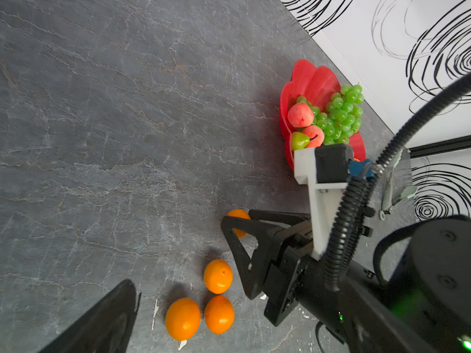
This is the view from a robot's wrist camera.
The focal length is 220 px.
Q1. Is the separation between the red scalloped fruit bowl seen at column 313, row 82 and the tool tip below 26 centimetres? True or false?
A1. False

